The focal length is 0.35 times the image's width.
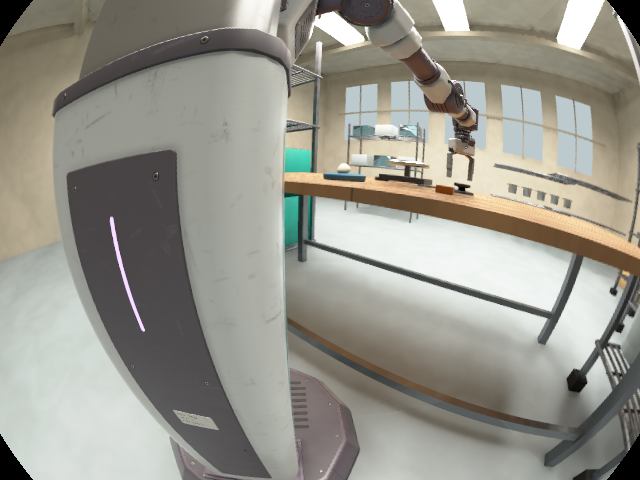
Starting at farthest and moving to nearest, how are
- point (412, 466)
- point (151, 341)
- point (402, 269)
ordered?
1. point (402, 269)
2. point (412, 466)
3. point (151, 341)

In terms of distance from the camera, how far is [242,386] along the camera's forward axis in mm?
144

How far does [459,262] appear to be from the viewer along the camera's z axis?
2.135 m

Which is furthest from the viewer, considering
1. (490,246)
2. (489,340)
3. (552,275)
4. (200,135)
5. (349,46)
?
(349,46)

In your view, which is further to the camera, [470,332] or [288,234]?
[288,234]

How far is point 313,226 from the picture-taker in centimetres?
248.4

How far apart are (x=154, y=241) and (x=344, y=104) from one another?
299.13 inches

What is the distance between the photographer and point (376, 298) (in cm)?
150.3

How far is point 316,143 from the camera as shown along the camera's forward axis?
220.4cm

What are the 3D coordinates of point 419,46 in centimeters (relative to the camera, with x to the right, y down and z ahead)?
(19.7, -38.4, 29.9)

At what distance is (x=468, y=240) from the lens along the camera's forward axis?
2.954 meters

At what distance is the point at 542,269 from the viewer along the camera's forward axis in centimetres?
188.7

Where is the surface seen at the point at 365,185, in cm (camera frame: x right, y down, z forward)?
(12.9, -15.4, 61.6)

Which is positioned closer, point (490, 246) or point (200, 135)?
point (200, 135)

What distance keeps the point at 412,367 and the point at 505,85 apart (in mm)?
6427

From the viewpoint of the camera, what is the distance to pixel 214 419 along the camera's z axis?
159 mm

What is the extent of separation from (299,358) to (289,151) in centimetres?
167.3

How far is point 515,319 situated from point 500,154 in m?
4.834

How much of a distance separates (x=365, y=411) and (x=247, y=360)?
2.736ft

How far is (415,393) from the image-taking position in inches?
22.29

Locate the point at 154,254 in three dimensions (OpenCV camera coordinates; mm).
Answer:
(-93, 8, 103)

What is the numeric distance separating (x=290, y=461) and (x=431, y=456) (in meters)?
0.625

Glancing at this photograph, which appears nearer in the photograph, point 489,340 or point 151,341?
point 151,341
